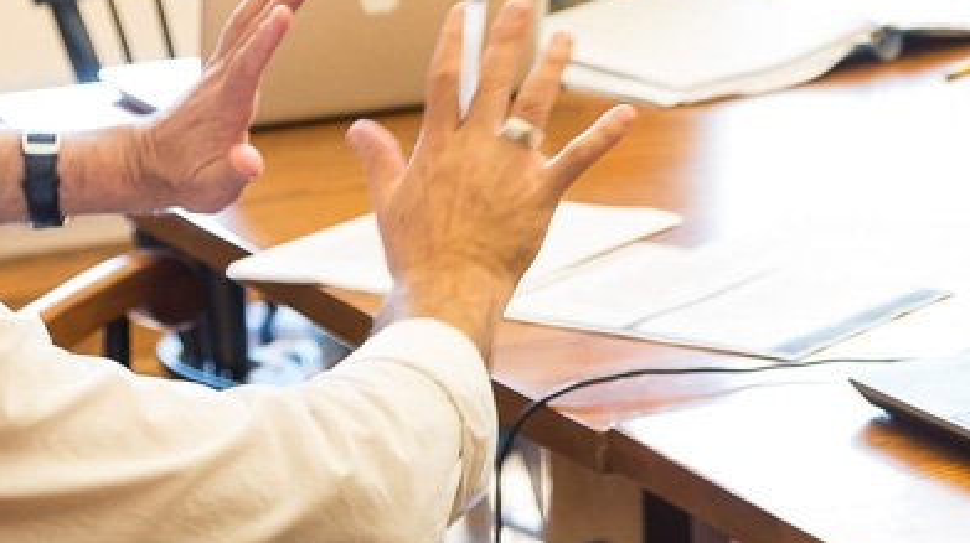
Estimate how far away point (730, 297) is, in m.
1.950
